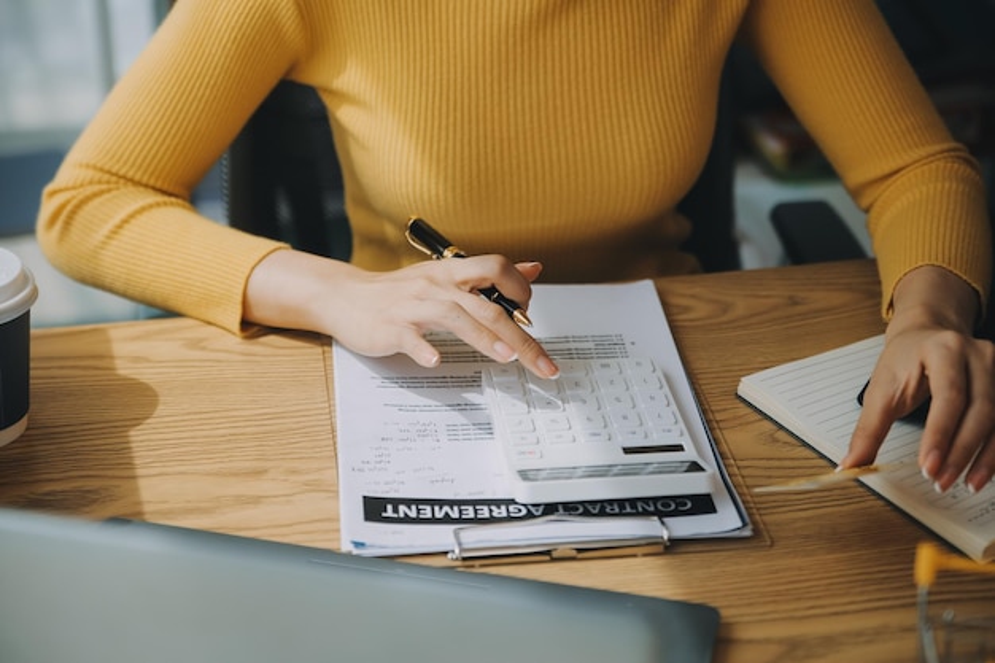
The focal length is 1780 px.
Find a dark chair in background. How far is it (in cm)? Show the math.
Pixel: (318, 220)
Edge pixels: (223, 167), (847, 229)
Size in the image = √((847 − 223)² + (229 − 167)²) = 627 px
Real size ≈ 48.1 cm
Depth = focal length × real size ÷ size in the image = 1780 × 48.1 ÷ 627 = 136.6 cm
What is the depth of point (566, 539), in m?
0.942
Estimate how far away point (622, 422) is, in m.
1.010
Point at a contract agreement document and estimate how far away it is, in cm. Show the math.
Pixel: (460, 457)
Edge pixels: (339, 463), (701, 418)
Size in the image = √((701 − 339)² + (463 − 418)²) = 365 px
Real size ≈ 20.5 cm
Depth = focal length × real size ÷ size in the image = 1780 × 20.5 ÷ 365 = 100.0 cm
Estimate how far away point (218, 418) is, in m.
1.034
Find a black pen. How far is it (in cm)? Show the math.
Pixel: (450, 250)
Edge pixels: (407, 223), (531, 325)
Size in the image = √((531 − 407)² + (325 − 223)²) = 161 px
Real size ≈ 10.3 cm
Depth = focal length × real size ÷ size in the image = 1780 × 10.3 ÷ 161 = 113.9 cm
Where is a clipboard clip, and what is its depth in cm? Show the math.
Pixel: (558, 547)
Edge pixels: (453, 544), (669, 536)
Size in the image = √((669 − 453)² + (544 − 536)²) = 216 px
Real size ≈ 11.5 cm
Depth = focal length × real size ÷ size in the image = 1780 × 11.5 ÷ 216 = 94.8 cm
